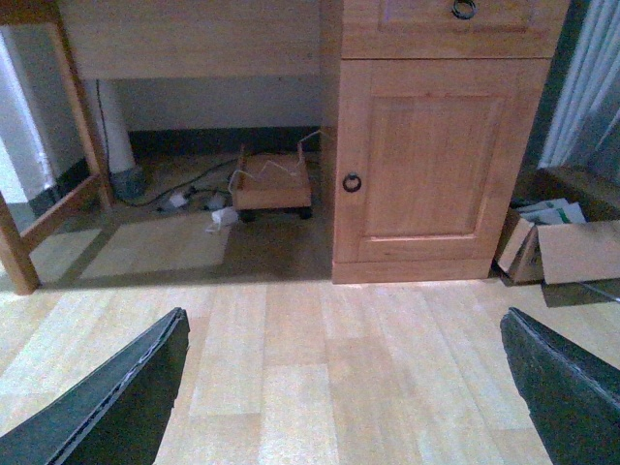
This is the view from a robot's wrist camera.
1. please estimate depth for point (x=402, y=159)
84.0cm
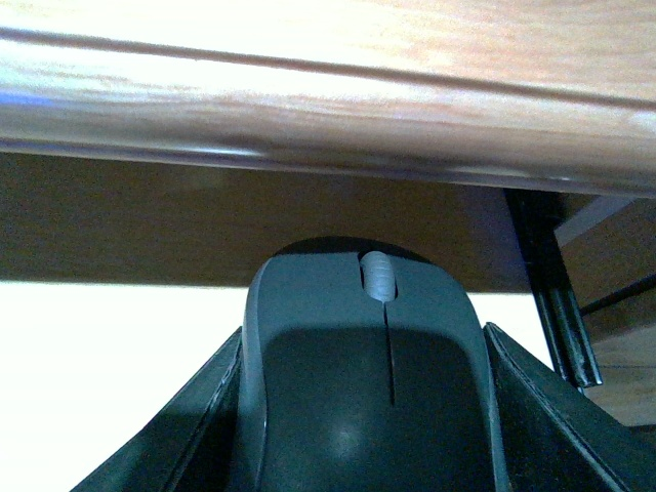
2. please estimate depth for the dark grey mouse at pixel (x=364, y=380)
7.7cm
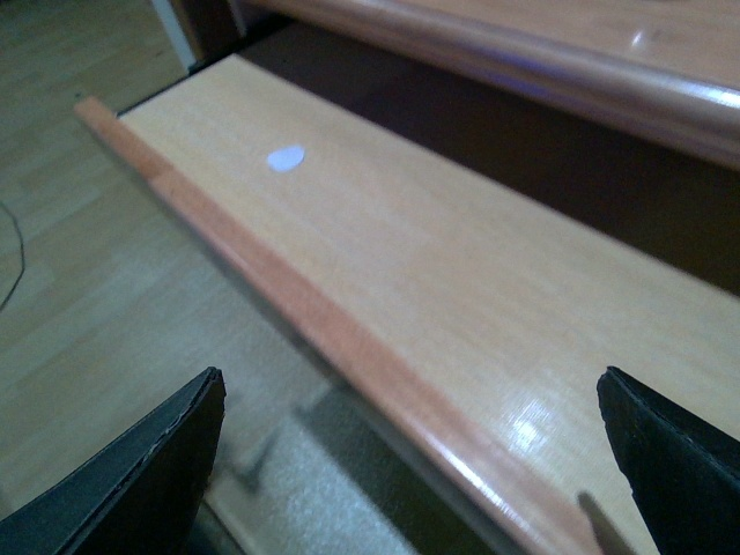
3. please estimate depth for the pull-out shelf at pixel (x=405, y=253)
23.6cm
